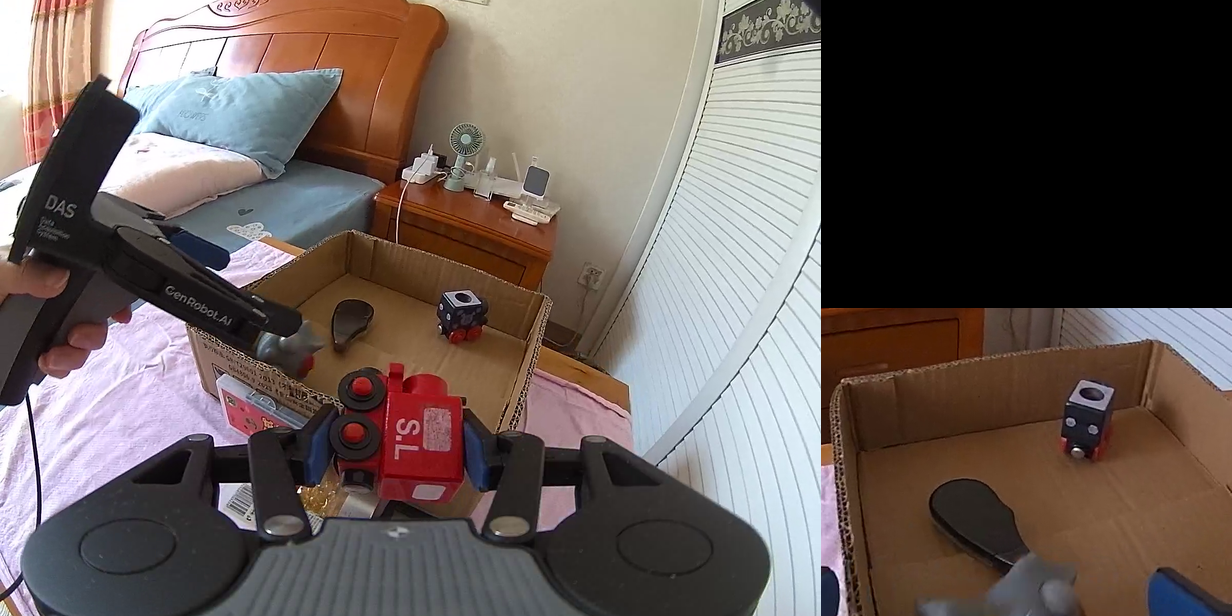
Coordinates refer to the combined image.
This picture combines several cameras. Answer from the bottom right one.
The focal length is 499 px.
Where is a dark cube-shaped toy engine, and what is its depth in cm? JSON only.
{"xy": [1087, 424], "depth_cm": 32.4}
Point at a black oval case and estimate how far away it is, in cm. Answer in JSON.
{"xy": [977, 527], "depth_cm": 27.6}
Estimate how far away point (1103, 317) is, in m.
1.12
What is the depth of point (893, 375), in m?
0.32
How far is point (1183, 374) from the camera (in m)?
0.35
